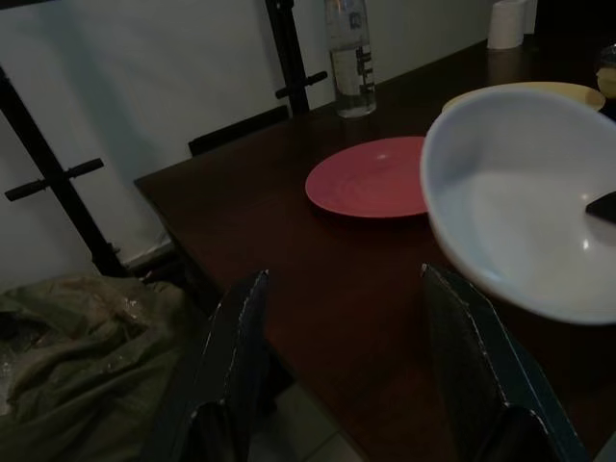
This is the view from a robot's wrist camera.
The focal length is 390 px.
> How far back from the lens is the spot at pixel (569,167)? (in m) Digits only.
0.281
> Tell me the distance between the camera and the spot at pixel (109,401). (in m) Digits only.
0.667
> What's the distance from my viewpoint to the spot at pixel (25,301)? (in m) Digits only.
0.776
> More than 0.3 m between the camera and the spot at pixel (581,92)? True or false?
true
